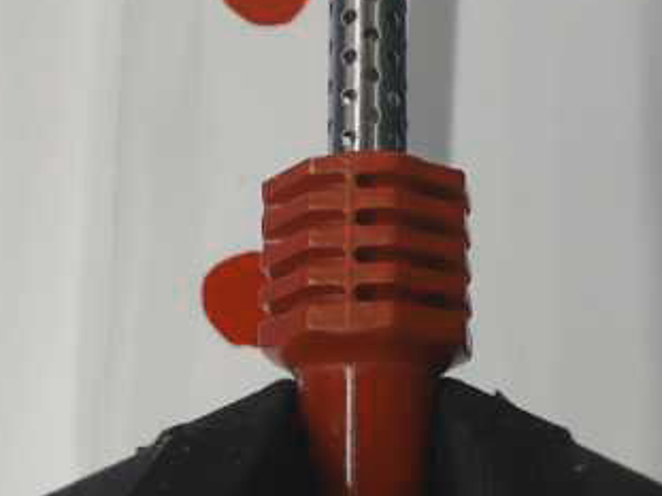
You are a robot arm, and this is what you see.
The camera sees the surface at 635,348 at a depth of 12in.
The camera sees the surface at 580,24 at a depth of 12in.
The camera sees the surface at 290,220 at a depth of 6in.
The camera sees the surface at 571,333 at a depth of 12in.
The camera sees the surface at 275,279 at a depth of 6in.
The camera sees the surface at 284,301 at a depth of 6in.
